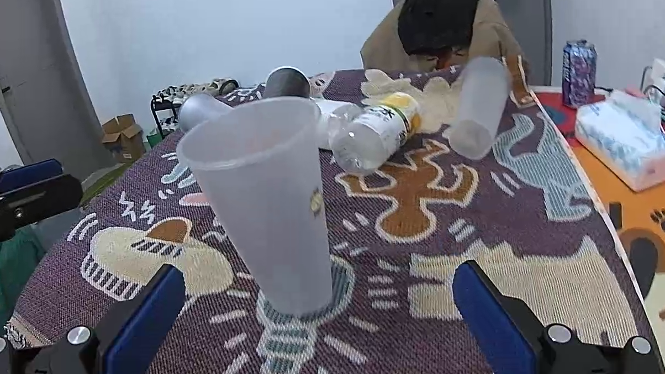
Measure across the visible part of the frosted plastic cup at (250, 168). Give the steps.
Real size ≈ 12.6 cm
Edge pixels: (246, 103), (259, 285)
Size in the image = √((259 − 246)² + (285 − 103)²) = 182 px
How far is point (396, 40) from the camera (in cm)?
109.1
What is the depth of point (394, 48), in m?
1.104
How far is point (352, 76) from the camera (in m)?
0.656
